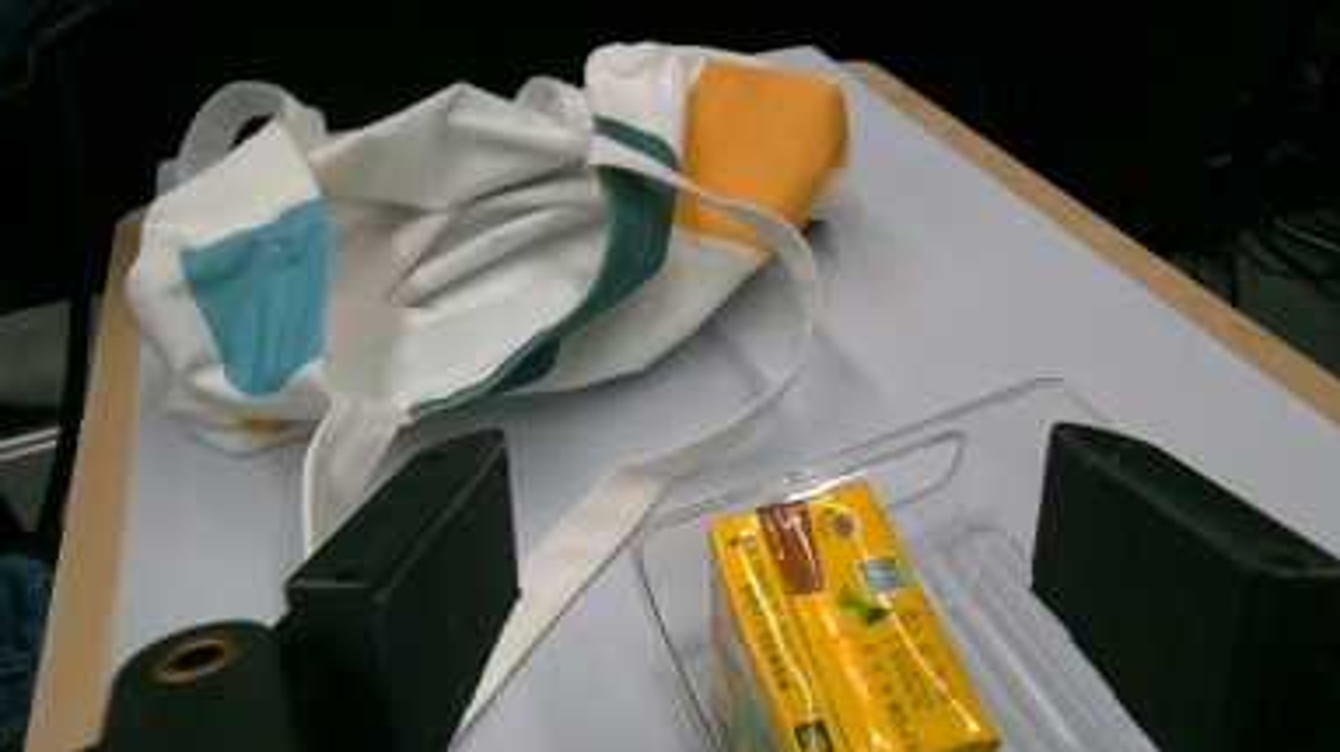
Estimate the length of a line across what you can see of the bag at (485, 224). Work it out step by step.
Real size ≈ 32.4 cm
Opposite edges: (165, 365), (818, 78)
Apparent size = √((818 - 165)² + (365 - 78)²) = 713 px
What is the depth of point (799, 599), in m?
0.159
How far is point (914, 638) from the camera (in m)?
0.152
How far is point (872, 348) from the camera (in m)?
0.384
